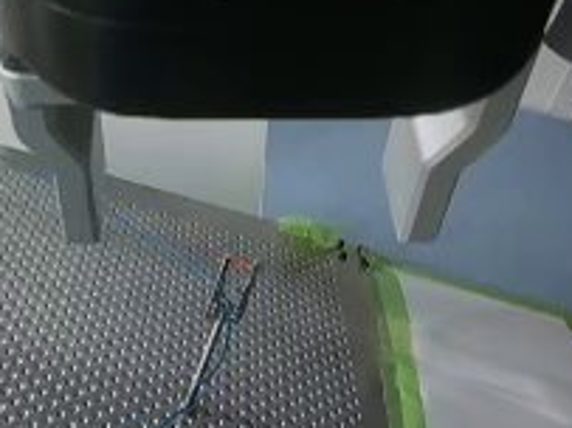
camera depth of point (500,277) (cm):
125
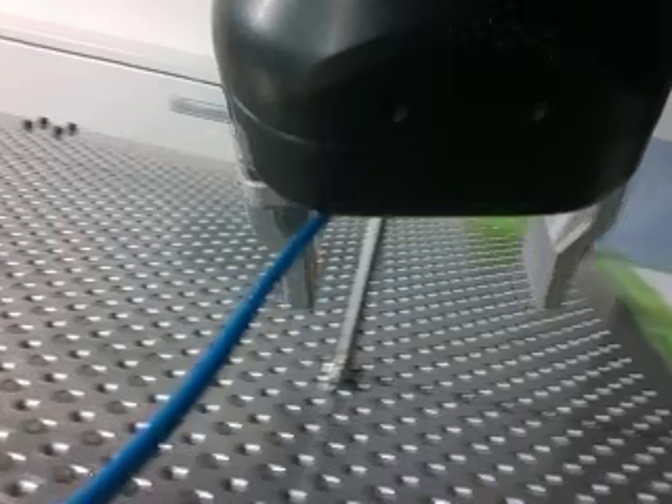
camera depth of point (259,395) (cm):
27
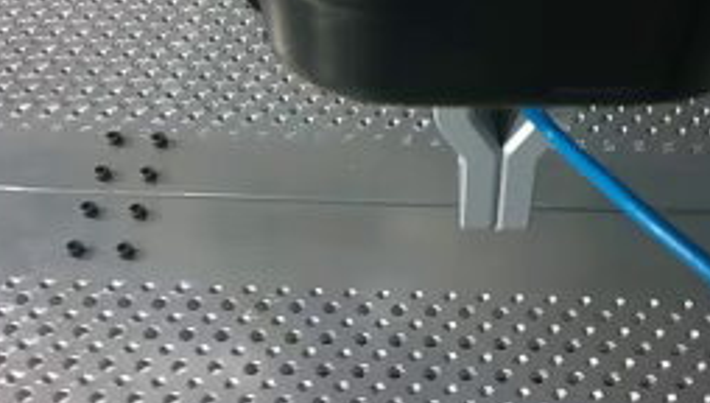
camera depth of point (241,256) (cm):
53
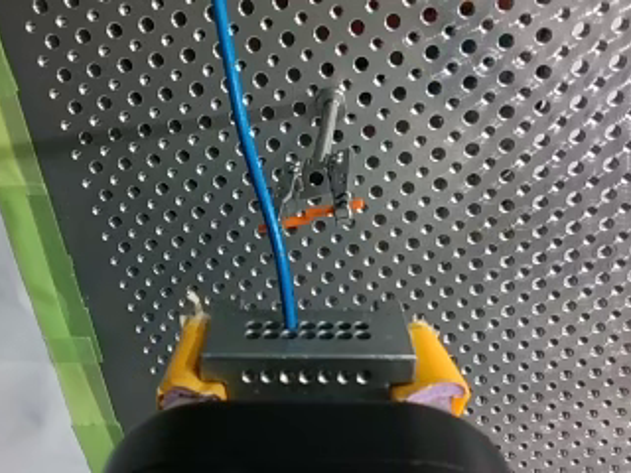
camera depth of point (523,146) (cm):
36
